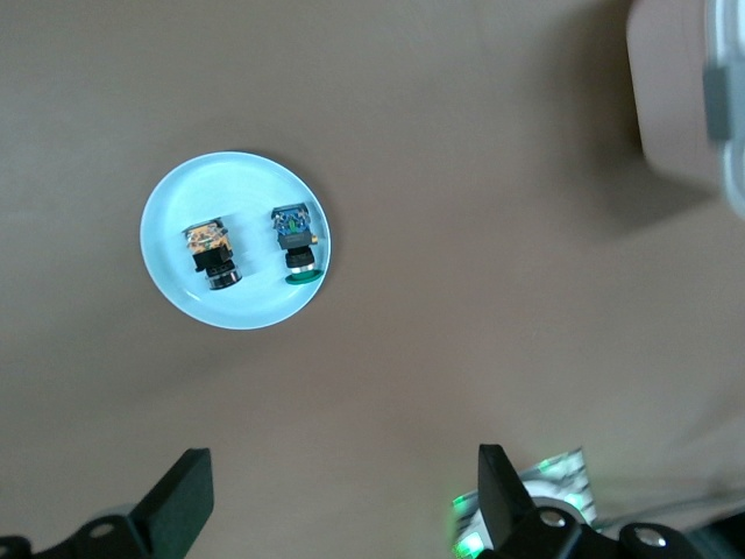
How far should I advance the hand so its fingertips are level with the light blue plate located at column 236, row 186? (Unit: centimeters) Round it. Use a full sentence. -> The along-axis distance from the fingertips to the light blue plate located at column 236, row 186 works out to 30 cm.
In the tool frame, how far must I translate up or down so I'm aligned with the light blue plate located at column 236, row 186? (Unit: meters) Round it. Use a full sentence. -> The gripper's vertical error to the light blue plate located at column 236, row 186, expressed in its own frame, is 0.13 m up.
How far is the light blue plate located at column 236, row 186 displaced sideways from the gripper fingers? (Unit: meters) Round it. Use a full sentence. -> Seen from the wrist camera, the light blue plate located at column 236, row 186 is offset from the fingertips by 0.13 m left.
